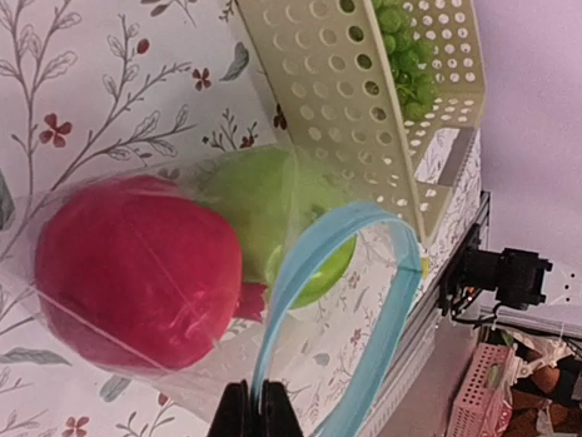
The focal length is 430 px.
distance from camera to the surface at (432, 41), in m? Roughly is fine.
Around 0.36 m.
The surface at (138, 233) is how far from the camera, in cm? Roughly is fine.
Around 12 cm.
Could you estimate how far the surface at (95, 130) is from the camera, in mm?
Around 165 mm.
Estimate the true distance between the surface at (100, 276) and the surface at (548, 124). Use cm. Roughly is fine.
Around 78 cm.
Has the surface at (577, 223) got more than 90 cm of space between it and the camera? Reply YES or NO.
NO.
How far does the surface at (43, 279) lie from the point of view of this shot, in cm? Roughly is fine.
Around 13 cm.
